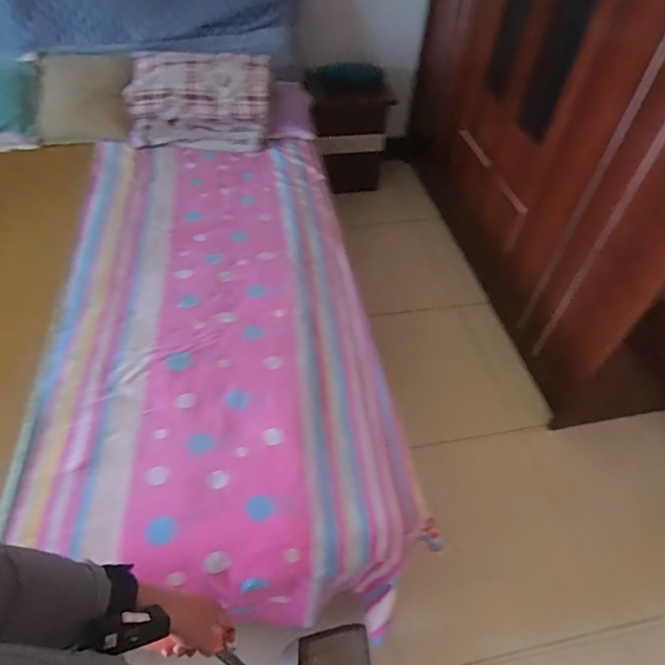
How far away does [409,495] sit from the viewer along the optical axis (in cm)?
104.9

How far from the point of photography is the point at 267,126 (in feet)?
5.862

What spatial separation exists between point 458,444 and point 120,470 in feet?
3.624

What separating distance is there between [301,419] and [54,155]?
134.4 centimetres

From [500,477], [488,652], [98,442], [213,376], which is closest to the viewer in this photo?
[98,442]

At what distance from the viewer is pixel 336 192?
7.775 ft

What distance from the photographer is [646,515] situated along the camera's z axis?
158.2 cm

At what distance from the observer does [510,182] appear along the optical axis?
1931mm

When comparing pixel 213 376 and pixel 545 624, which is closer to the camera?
pixel 213 376

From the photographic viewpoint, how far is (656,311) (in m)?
1.712

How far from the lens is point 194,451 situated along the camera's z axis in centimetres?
105.0

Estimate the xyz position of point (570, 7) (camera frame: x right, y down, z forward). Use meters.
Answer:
(0.728, -0.996, 1.487)

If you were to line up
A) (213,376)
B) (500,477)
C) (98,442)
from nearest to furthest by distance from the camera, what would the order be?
(98,442) → (213,376) → (500,477)

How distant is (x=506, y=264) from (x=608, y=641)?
130.1 centimetres

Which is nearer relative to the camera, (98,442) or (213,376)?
(98,442)

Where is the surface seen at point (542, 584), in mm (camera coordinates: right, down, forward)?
(617, 740, 1423)

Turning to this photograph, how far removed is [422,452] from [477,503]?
234mm

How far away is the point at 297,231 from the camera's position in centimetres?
155.6

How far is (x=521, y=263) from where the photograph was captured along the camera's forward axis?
1864 millimetres

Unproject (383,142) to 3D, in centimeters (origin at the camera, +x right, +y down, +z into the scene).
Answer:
(24.1, -89.7, 229.6)

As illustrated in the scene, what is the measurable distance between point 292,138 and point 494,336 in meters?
1.083

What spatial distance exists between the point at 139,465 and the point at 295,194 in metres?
1.073

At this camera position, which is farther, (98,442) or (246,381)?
(246,381)
